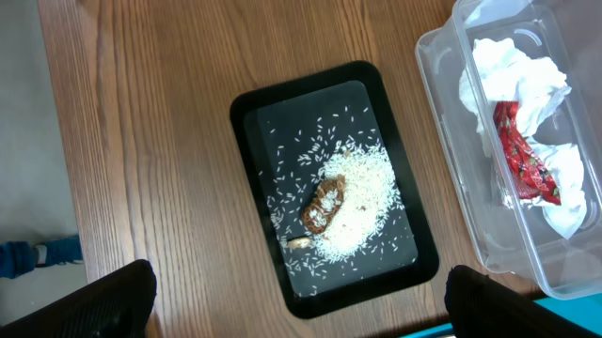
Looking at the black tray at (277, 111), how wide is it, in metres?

0.198

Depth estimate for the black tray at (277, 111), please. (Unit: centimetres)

39.6

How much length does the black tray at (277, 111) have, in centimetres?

28.7

